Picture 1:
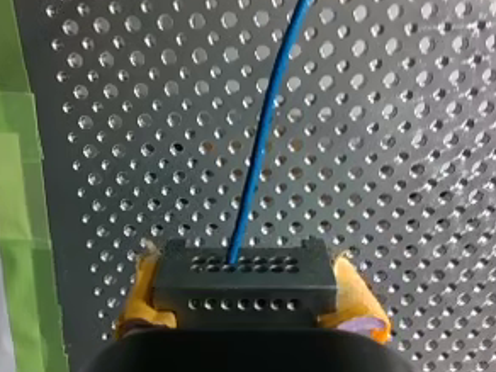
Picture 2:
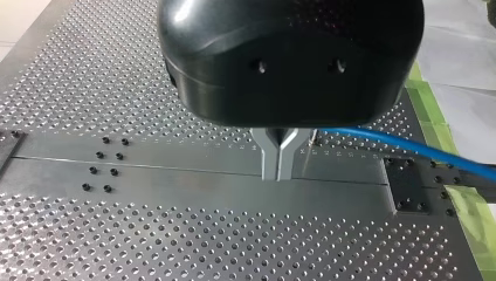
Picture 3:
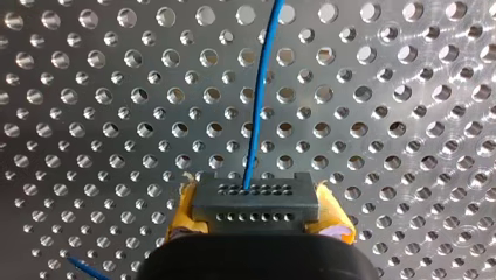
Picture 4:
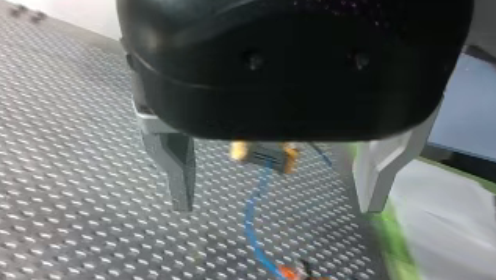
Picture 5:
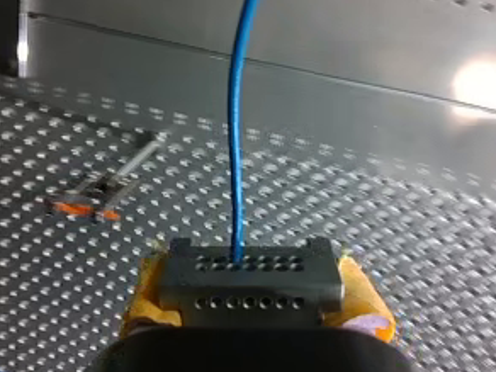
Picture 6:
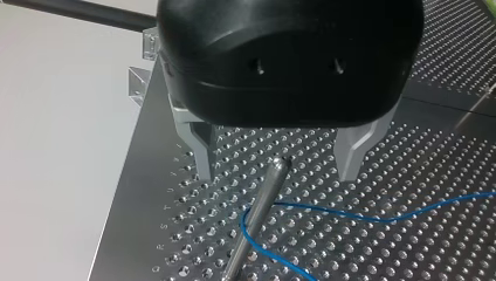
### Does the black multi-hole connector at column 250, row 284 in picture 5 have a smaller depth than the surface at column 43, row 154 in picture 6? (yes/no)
yes

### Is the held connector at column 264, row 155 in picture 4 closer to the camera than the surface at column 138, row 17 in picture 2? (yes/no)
yes

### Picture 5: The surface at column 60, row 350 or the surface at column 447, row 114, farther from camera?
the surface at column 60, row 350

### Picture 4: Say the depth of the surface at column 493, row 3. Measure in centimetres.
122.9 centimeters

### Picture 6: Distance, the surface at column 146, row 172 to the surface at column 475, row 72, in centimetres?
66.1 centimeters

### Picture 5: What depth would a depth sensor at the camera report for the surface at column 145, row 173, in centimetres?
43.2 centimeters

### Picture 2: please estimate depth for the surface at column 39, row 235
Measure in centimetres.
46.0 centimeters

